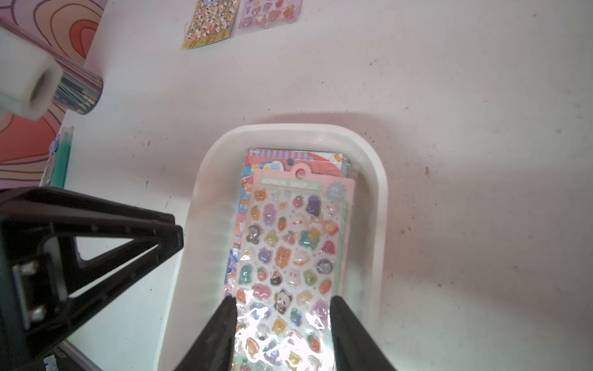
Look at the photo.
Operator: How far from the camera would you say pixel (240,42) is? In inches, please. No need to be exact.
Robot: Looks like 13 inches.
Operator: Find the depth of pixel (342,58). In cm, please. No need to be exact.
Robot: The depth is 26 centimeters.
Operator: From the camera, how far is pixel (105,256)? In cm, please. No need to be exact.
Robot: Depth: 15 centimeters.
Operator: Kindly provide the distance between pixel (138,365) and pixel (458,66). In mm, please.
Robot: 466 millimeters or so.
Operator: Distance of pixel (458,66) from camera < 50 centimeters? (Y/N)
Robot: Y
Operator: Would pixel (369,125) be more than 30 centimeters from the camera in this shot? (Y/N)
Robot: N
